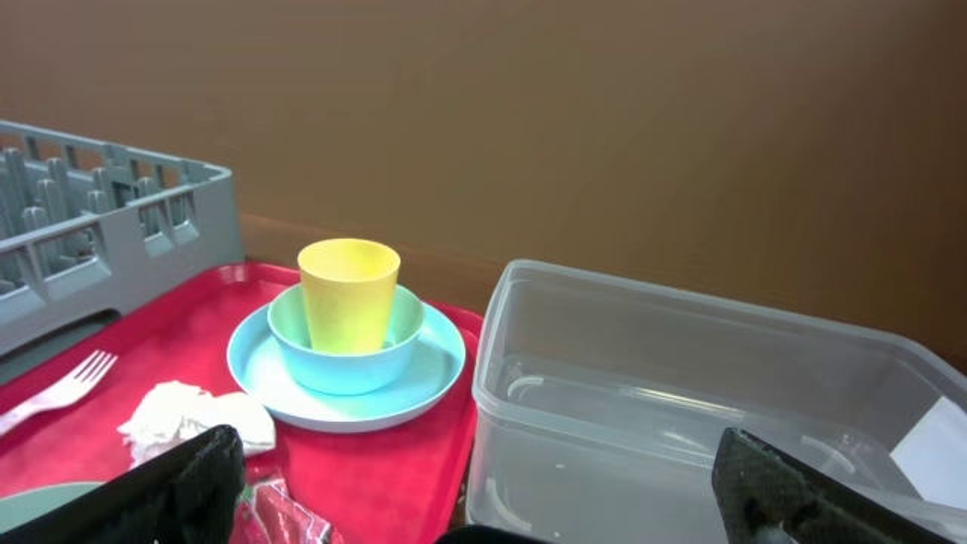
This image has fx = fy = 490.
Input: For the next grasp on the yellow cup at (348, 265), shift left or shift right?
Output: Left.
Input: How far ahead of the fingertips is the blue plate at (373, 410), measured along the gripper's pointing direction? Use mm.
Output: 202 mm.
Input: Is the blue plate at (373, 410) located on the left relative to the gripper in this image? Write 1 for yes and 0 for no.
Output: 1
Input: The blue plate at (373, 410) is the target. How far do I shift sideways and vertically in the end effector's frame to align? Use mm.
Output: Left 76 mm, then down 163 mm.
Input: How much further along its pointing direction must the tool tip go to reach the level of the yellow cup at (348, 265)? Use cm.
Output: 27.6 cm.
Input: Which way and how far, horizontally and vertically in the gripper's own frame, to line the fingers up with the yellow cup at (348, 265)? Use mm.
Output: Left 103 mm, then down 83 mm.
